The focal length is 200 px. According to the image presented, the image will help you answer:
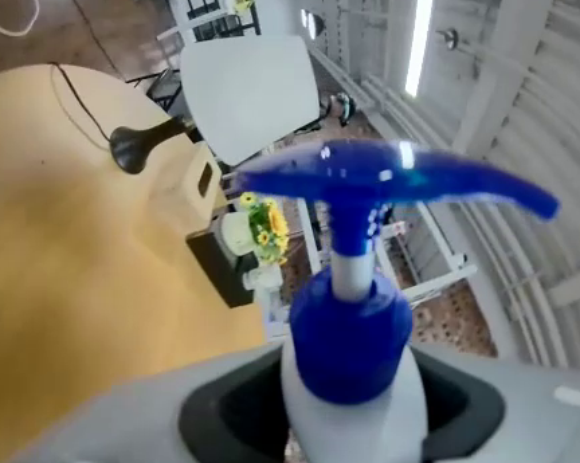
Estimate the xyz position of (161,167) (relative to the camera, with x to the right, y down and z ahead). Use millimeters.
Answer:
(-307, -151, 453)

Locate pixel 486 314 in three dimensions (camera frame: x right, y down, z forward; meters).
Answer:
(1.677, 0.734, 1.159)

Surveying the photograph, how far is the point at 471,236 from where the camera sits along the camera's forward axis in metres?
1.543

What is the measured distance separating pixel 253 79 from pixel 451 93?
99.29 inches

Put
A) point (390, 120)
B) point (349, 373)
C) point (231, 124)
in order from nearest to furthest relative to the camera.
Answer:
point (349, 373) → point (231, 124) → point (390, 120)

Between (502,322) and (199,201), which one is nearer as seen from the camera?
(199,201)

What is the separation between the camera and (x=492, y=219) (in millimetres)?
1246

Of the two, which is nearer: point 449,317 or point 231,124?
point 231,124

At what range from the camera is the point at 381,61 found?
7.829 ft

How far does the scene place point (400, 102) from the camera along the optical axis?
6.866 ft

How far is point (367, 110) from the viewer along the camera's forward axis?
2865 mm

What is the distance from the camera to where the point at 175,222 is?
436mm

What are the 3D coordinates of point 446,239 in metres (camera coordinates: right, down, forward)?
(1.515, 0.066, 1.608)

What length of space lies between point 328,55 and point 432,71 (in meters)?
3.187

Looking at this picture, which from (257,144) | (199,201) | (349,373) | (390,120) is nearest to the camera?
(349,373)

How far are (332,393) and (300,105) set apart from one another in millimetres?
332

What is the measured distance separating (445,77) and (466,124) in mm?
845

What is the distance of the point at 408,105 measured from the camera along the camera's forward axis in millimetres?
2109

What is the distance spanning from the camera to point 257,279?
576 mm

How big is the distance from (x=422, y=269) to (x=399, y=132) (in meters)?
2.079

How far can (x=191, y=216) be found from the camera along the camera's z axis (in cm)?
43.8

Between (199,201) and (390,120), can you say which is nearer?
(199,201)

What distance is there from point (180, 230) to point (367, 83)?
148.01 inches
